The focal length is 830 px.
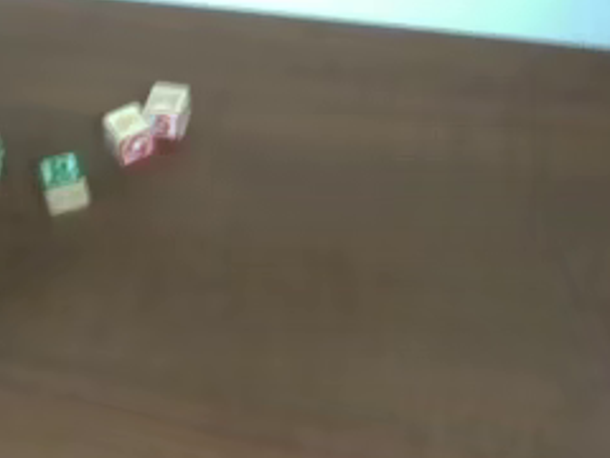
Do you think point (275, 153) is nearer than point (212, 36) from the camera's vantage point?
Yes

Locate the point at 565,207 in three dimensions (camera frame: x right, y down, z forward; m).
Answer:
(0.196, -0.017, 0.649)

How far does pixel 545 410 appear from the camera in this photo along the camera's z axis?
21.62 inches

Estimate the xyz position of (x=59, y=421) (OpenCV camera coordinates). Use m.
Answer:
(-0.157, 0.123, 0.518)

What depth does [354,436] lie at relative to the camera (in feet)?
1.73

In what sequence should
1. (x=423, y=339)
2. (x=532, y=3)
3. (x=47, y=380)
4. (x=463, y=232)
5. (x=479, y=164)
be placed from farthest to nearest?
(x=532, y=3) > (x=479, y=164) > (x=463, y=232) > (x=423, y=339) > (x=47, y=380)

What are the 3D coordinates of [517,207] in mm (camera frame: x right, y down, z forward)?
(160, -17, 646)

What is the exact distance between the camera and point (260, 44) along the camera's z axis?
2.416 feet

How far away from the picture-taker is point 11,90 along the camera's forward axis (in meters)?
0.69

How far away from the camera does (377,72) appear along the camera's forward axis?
0.72 m

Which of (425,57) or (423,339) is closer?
(423,339)

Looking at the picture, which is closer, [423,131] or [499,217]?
[499,217]

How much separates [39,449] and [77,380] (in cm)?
5.1

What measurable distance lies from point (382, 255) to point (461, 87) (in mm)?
194

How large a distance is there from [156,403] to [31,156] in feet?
0.78

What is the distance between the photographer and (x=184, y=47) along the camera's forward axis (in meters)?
0.73

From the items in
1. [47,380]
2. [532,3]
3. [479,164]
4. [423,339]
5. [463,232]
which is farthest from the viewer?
[532,3]

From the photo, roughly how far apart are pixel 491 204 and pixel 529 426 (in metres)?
0.18

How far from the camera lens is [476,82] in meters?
0.72

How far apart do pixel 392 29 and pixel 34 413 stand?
0.46 metres

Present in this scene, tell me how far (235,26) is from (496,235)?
11.95 inches

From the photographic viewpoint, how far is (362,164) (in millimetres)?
662

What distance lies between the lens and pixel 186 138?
0.67m
